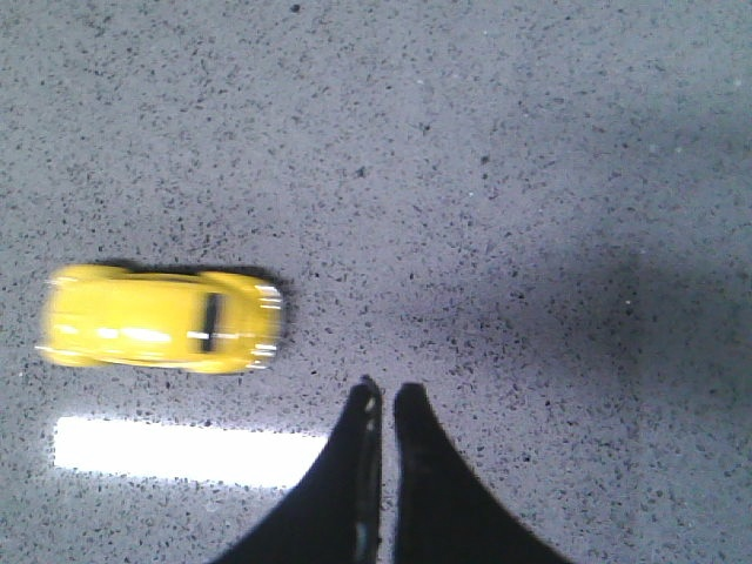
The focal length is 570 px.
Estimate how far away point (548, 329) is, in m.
0.264
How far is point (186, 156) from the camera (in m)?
0.291
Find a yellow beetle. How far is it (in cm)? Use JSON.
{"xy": [205, 322], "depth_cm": 24.4}
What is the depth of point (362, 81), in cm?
28.6
